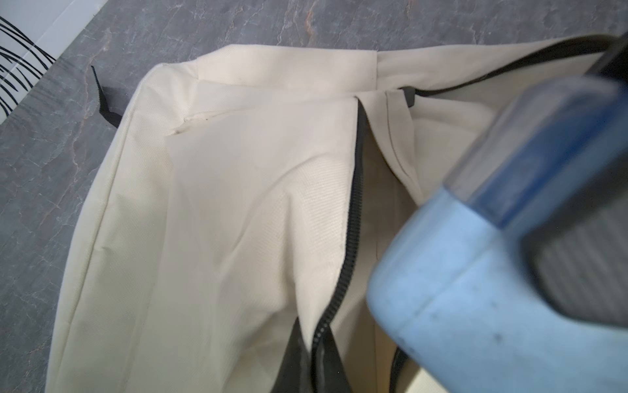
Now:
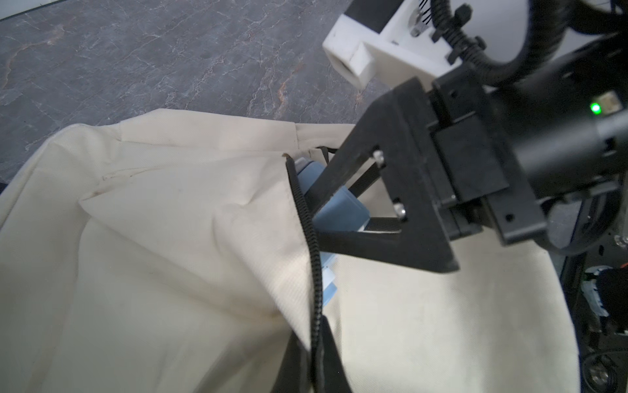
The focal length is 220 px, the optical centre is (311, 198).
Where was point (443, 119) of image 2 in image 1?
moved
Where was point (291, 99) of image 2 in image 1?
[321, 27]
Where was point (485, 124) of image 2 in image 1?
moved
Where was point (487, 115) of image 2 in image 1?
moved
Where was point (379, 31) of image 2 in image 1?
out of view
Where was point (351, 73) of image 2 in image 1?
moved
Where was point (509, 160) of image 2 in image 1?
moved
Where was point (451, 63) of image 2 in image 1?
out of view
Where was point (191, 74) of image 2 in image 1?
[214, 37]
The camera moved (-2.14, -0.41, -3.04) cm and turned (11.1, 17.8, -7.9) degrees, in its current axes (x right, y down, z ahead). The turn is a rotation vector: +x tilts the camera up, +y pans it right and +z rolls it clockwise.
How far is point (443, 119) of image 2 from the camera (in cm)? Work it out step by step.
Match in image 1: it moved, so can't triangulate
Depth by eye ≈ 8.7 cm
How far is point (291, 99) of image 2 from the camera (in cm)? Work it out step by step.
Match in image 1: (321, 27)
Lens distortion: small, but non-square pixels can throw off triangulation
Depth by eye ≈ 30.6 cm
